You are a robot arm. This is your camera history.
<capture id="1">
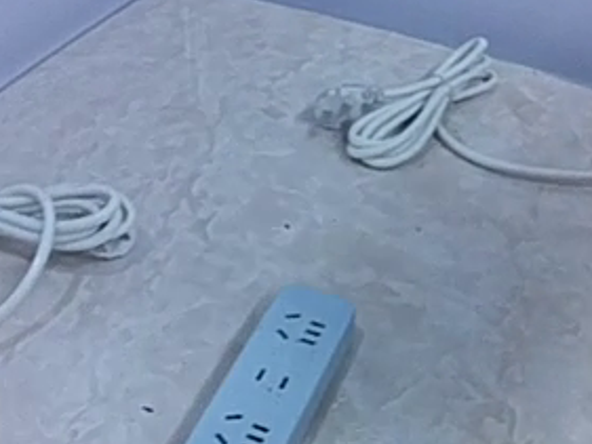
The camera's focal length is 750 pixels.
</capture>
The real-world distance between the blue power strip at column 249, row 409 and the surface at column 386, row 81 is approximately 0.36 m.
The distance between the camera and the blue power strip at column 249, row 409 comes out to 0.35 m.
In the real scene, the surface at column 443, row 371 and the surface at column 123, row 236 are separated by 0.21 m, point to point.
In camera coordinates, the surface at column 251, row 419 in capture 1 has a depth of 0.34 m.
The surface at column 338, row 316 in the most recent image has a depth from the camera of 0.39 m.
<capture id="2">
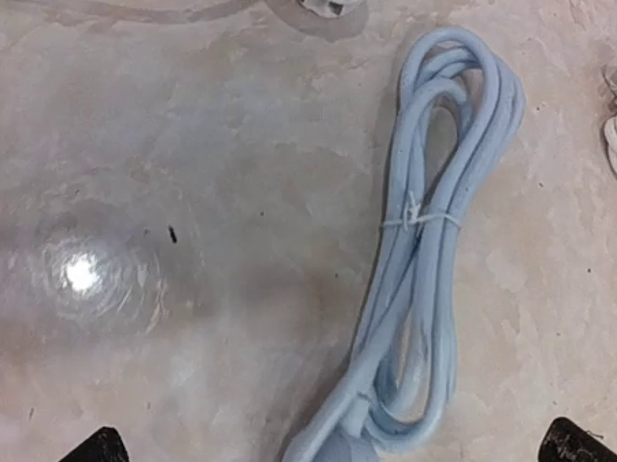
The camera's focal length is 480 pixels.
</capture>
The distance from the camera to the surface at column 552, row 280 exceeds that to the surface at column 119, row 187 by 0.05 m.
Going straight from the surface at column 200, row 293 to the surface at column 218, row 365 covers 0.03 m.
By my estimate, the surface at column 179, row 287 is 0.18 m from the camera.
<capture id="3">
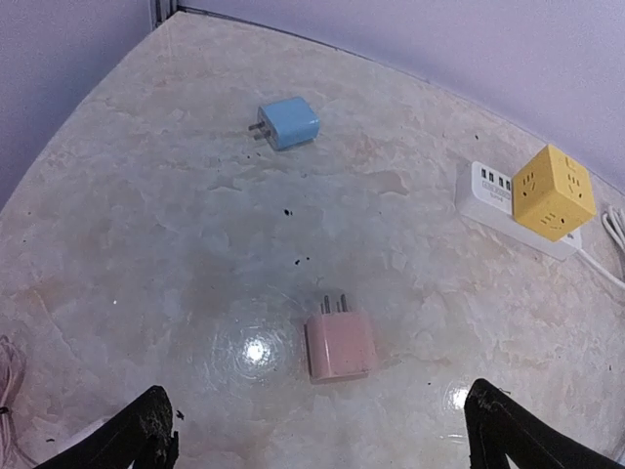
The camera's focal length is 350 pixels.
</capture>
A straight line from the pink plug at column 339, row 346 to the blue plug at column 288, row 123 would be 0.19 m long.
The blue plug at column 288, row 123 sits 0.29 m from the camera.
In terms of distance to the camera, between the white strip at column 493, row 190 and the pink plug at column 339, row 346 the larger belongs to the white strip.
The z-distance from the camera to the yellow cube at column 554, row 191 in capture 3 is 0.24 m.
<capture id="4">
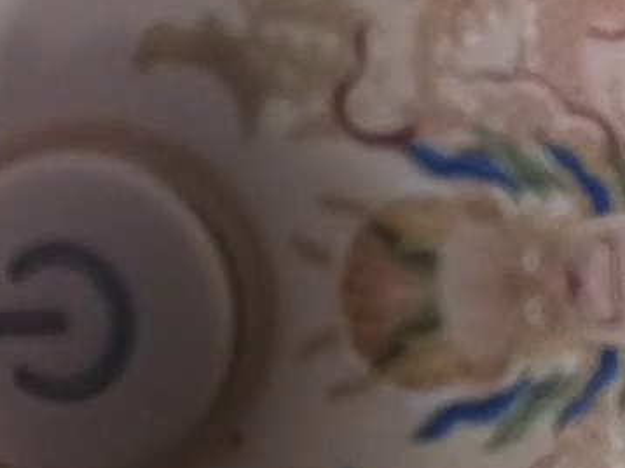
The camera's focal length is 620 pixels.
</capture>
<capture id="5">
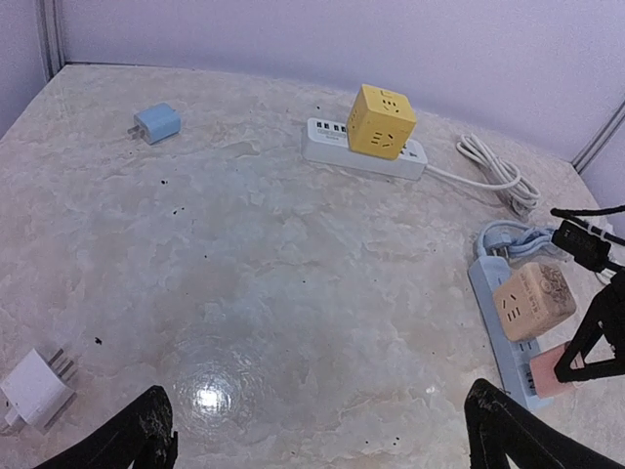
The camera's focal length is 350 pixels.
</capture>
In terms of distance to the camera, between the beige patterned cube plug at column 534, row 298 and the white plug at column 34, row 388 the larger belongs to the beige patterned cube plug.
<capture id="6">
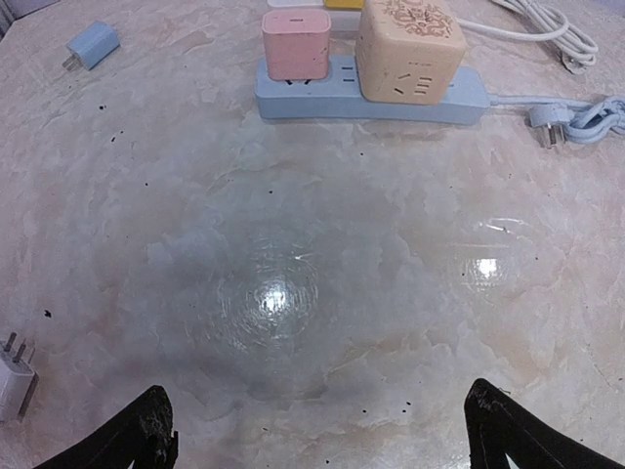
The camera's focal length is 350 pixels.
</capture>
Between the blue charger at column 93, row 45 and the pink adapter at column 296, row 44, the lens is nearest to the pink adapter.
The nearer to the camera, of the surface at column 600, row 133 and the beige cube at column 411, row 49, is the beige cube at column 411, row 49.
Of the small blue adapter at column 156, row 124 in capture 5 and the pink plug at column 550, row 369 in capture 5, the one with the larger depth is the small blue adapter.
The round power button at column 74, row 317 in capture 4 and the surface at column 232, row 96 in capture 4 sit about 0.05 m from each other.
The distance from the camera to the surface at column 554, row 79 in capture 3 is 0.36 m.
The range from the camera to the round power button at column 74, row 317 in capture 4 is 0.11 m.
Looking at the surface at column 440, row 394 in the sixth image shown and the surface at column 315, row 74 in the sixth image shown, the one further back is the surface at column 315, row 74 in the sixth image shown.
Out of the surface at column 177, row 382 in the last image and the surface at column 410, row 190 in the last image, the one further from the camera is the surface at column 410, row 190 in the last image.
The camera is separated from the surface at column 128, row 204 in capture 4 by 0.11 m.
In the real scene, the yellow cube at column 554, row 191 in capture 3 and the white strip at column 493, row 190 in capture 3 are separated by 0.07 m, point to point.
